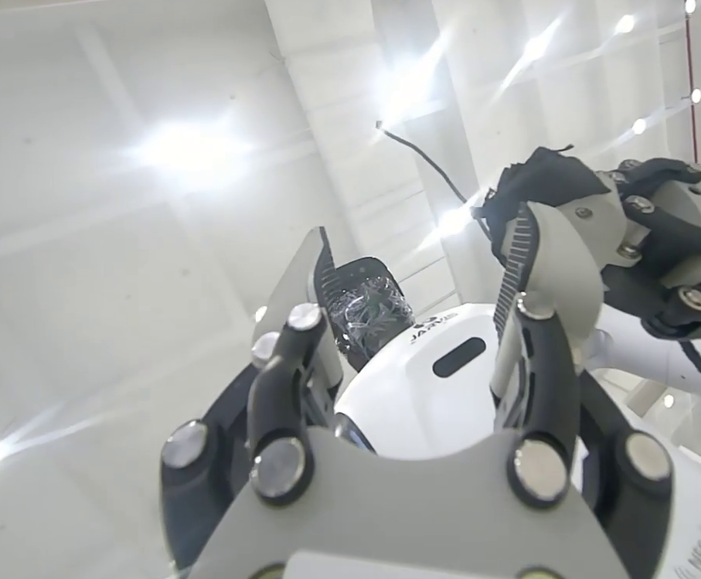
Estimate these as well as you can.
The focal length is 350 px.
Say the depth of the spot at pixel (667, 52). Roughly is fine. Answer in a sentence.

I'd estimate 3.3 m.

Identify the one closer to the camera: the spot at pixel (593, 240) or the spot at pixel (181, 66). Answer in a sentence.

The spot at pixel (593, 240) is in front.

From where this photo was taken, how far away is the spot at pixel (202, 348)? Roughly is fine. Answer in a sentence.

The depth is 2.7 m.

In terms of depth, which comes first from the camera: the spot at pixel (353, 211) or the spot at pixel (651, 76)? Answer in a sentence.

The nearer one is the spot at pixel (353, 211).

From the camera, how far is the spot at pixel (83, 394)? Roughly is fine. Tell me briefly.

2.6 m or so.

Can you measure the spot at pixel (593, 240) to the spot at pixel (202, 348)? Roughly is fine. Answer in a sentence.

It's about 2.8 m.

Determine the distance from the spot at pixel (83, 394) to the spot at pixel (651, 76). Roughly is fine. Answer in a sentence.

I get 6.3 m.

